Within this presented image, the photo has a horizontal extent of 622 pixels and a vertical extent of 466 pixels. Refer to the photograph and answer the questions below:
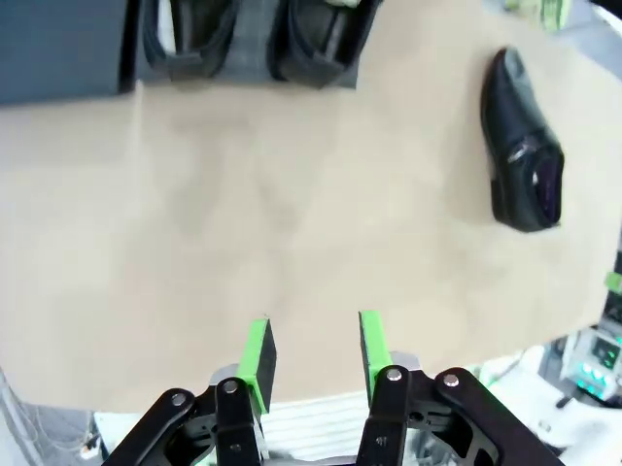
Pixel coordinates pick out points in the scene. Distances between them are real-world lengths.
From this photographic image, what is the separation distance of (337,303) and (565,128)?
0.506 m

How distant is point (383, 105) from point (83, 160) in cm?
35.6

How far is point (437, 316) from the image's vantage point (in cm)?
49.0

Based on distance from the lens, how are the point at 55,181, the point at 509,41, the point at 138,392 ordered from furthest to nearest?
the point at 509,41, the point at 138,392, the point at 55,181

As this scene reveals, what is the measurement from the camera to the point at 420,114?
0.416 meters

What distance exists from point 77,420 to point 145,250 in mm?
1556

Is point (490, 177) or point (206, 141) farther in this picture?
point (490, 177)

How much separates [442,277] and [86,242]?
46.4 cm

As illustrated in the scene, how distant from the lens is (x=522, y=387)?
2.221ft

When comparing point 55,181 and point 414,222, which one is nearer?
point 55,181

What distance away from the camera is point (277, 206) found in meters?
0.395

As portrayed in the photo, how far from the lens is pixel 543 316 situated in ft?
1.870

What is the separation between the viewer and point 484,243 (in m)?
0.485

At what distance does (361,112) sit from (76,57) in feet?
1.037

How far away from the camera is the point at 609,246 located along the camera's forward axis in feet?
1.978

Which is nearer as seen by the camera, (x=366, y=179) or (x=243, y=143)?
(x=243, y=143)

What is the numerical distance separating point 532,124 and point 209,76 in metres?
0.396

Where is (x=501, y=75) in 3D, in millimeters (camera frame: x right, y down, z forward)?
(264, -227, 404)

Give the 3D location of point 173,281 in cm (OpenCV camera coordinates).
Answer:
(-15.8, 4.8, 38.0)

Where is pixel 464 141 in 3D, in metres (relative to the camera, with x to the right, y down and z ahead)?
(0.209, -0.134, 0.441)

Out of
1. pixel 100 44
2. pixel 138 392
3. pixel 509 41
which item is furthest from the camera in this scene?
pixel 509 41

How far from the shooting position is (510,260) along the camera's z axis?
0.509m

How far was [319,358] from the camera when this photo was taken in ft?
1.483
